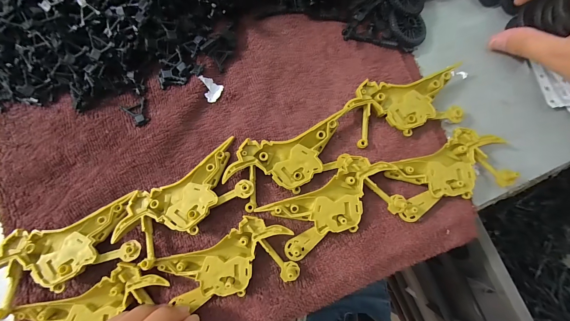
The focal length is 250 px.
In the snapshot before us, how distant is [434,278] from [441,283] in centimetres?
1.9

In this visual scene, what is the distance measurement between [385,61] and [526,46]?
11.0cm

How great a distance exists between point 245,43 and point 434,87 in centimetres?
16.5

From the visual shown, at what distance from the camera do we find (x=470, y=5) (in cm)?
23.8

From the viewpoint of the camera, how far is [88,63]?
19.2cm

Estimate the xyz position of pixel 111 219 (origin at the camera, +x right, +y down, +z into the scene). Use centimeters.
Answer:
(-12.6, 4.3, 18.2)

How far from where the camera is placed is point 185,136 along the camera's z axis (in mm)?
200

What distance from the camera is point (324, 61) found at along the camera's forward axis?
219 millimetres

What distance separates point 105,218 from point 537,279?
0.499m

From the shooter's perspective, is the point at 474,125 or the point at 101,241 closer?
the point at 101,241

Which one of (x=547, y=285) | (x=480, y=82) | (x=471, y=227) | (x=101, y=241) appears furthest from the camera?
(x=547, y=285)

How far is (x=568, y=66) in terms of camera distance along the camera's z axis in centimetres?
18.5

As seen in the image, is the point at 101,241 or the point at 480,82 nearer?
the point at 101,241

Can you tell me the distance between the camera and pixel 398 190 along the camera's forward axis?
0.665ft

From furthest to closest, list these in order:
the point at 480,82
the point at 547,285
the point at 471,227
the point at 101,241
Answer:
the point at 547,285 > the point at 480,82 > the point at 471,227 > the point at 101,241

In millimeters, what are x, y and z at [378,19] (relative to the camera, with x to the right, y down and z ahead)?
(82, -123, 219)

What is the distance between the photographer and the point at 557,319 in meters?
0.318

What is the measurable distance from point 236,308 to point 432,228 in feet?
0.536

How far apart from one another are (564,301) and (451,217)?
0.301 metres

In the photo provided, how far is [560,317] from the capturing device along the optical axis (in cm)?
32.0

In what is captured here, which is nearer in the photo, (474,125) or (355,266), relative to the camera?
(355,266)

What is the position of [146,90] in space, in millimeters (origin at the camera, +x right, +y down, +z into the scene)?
(-113, -57, 204)

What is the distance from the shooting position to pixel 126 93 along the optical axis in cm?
20.4
